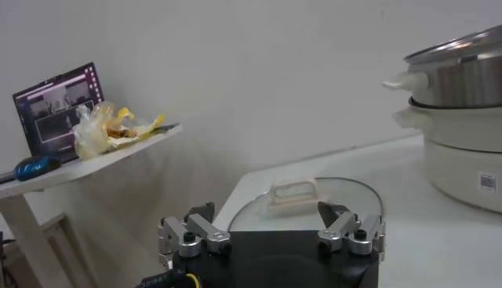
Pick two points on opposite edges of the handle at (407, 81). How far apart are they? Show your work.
Real size ≈ 6.6 cm
Edge pixels: (383, 81), (428, 81)
Size in the image = 428 - 383 = 45 px
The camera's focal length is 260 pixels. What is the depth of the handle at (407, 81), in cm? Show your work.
Depth = focal length * real size / size in the image = 260 * 6.6 / 45 = 38.1 cm
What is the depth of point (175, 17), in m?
0.759
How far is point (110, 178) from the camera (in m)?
1.012
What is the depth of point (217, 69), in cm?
77.2
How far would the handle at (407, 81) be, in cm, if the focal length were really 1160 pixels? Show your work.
Depth = focal length * real size / size in the image = 1160 * 6.6 / 45 = 170.1 cm
